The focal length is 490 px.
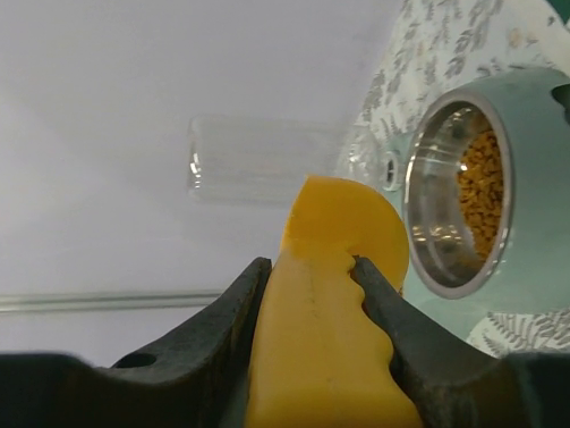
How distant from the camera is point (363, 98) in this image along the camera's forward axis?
2.055 feet

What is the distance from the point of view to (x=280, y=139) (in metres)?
0.367

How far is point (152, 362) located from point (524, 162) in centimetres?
23.2

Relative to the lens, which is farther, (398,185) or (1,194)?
(1,194)

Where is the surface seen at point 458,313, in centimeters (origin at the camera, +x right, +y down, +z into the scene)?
(13.2, 7.5, 36.4)

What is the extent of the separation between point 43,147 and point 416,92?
495 millimetres

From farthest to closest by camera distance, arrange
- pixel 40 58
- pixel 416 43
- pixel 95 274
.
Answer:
pixel 95 274
pixel 40 58
pixel 416 43

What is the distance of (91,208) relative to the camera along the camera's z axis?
0.795m

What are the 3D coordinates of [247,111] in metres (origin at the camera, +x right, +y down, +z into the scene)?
(-0.048, -0.136, 0.655)

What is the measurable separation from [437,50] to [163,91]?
33.9cm

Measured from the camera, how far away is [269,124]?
0.371m

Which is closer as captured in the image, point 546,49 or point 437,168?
point 546,49

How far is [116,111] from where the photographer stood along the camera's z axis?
634mm

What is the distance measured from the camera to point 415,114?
1.577 ft

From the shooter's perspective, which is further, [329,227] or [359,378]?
[329,227]

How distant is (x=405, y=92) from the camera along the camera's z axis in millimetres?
502

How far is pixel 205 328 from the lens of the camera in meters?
0.092

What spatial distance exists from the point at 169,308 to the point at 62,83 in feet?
1.954

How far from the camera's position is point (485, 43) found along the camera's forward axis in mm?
361

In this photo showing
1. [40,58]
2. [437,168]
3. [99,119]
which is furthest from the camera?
[99,119]

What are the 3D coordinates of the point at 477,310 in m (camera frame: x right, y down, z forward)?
(0.144, 0.072, 0.358)

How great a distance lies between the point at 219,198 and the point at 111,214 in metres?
0.503

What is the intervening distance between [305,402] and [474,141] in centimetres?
31.4
